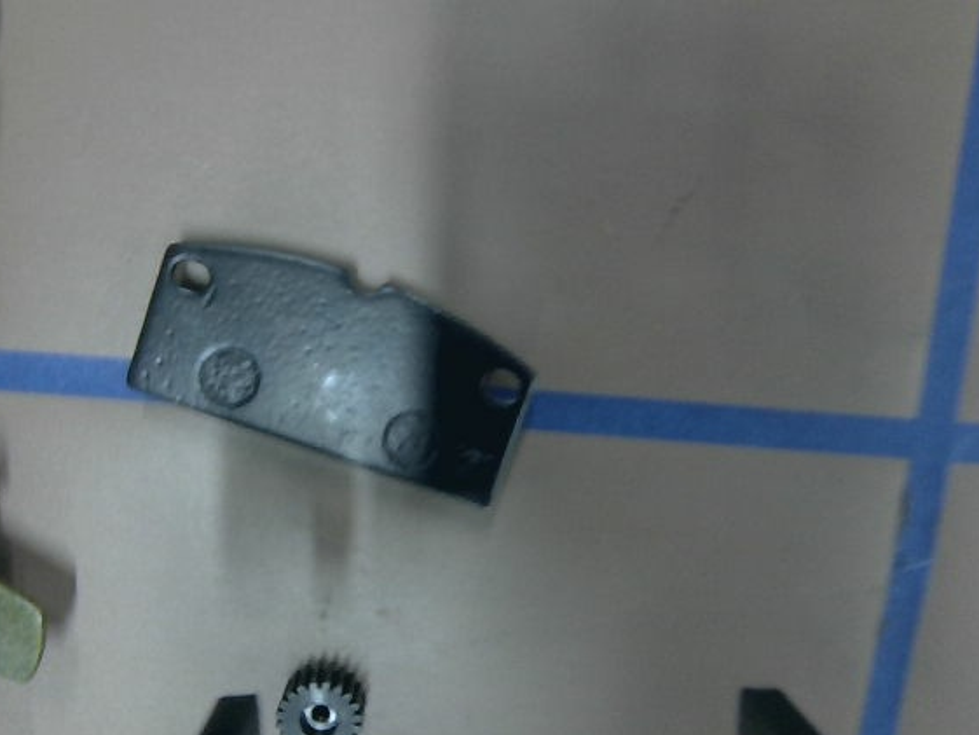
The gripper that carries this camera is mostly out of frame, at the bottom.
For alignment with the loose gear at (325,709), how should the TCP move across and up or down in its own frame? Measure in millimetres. The in-plane displacement from the gripper axis to the loose gear at (325,709) amounts to 41 millimetres left and 23 millimetres down.
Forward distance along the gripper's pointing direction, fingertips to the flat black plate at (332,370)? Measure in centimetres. The forward offset of the flat black plate at (332,370) from the gripper's fingertips along the gripper's axis is 3.4 centimetres.
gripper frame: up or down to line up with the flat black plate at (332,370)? For pointing at the flat black plate at (332,370), the required vertical shift in the tool frame is up.
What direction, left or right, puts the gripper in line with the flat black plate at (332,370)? Relative to the end effector, the flat black plate at (332,370) falls on the left.
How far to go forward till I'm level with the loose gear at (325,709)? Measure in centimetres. The approach-axis offset between the TCP and the loose gear at (325,709) is 4.8 centimetres.
